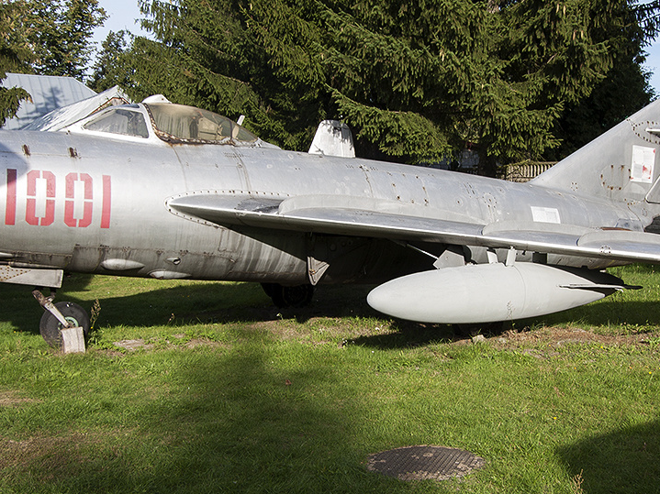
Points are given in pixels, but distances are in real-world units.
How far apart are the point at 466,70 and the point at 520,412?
407 inches

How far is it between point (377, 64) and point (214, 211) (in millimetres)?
8793

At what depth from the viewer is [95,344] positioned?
838 centimetres

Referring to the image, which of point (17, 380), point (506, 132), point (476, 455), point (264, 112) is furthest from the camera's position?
point (264, 112)

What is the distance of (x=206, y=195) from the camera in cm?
767

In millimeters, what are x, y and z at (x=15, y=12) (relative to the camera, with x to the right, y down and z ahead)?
(-10876, -8214, 24104)

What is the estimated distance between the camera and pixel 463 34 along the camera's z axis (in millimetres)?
14363

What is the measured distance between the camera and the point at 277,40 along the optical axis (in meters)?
16.7

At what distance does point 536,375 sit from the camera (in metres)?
6.61

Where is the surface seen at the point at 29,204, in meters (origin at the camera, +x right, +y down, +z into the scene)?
(-3.01, -0.43, 7.02)

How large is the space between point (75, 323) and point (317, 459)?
4.41 metres

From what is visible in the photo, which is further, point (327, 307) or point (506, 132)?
point (506, 132)

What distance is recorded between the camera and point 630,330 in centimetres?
872

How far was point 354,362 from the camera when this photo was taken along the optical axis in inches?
289

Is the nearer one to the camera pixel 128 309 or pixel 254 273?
pixel 254 273

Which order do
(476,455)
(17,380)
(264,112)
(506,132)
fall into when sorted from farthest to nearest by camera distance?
1. (264,112)
2. (506,132)
3. (17,380)
4. (476,455)

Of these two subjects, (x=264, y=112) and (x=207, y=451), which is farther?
(x=264, y=112)

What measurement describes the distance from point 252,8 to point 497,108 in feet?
22.8

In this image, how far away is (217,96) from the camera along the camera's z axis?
20.3 m

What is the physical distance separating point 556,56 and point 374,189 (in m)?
8.39

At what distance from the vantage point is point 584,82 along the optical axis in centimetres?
1478

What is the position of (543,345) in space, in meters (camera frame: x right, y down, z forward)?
(2.71, 1.26, 8.05)

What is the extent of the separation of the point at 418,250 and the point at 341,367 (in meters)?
2.11
